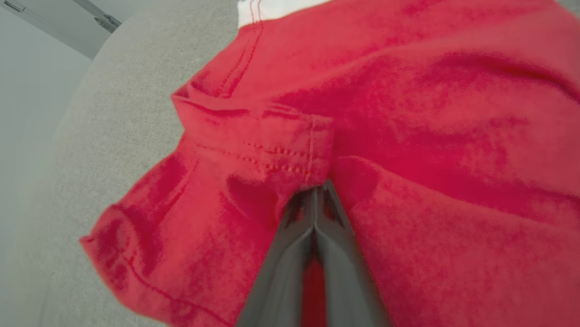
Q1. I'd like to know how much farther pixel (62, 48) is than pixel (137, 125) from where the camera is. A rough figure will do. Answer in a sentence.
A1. The camera's distance to pixel (62, 48) is greater than its distance to pixel (137, 125) by 505 mm.

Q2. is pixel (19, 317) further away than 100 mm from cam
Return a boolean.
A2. True

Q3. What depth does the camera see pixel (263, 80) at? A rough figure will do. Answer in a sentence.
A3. From the lens, pixel (263, 80) is about 135 mm away.

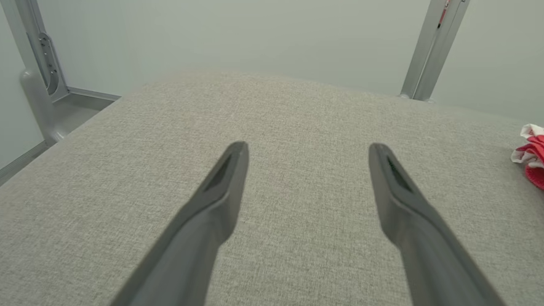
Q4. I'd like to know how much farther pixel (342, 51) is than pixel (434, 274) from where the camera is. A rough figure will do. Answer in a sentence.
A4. The camera's distance to pixel (342, 51) is greater than its distance to pixel (434, 274) by 629 mm.

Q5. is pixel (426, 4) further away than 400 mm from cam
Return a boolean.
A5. True

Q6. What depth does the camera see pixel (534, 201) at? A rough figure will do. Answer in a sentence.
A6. From the lens, pixel (534, 201) is about 248 mm away.

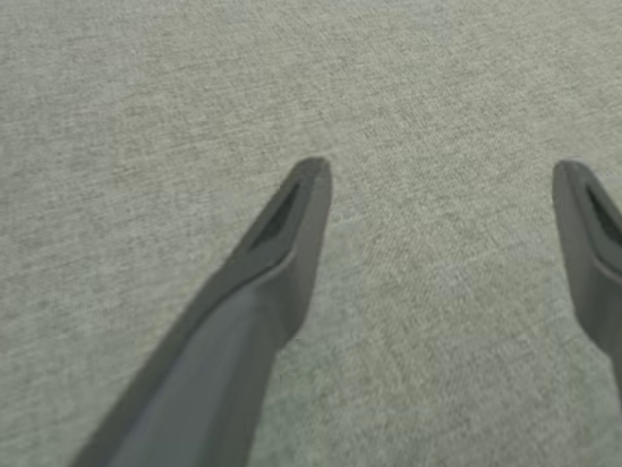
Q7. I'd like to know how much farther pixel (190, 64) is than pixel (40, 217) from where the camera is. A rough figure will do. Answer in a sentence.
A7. The camera's distance to pixel (190, 64) is greater than its distance to pixel (40, 217) by 36 mm.

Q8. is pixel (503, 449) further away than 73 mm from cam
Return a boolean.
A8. True

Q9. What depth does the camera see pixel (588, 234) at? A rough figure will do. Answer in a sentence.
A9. From the lens, pixel (588, 234) is about 80 mm away.

